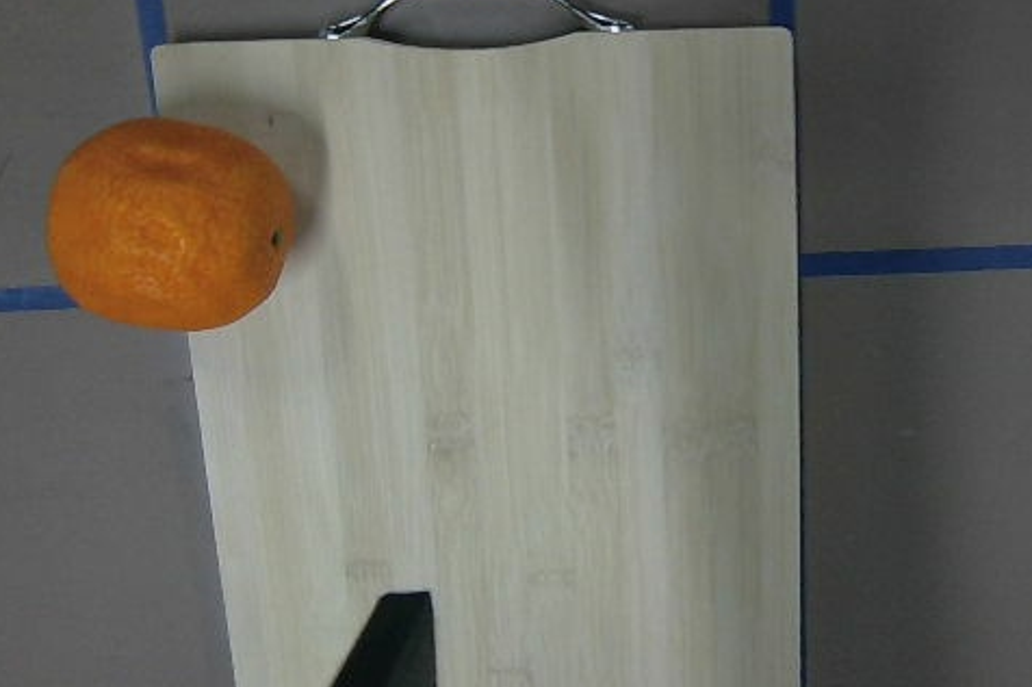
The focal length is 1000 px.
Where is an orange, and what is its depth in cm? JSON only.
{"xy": [174, 215], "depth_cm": 31.9}
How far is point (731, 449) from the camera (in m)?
0.413
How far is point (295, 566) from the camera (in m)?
0.425
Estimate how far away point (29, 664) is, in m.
0.444
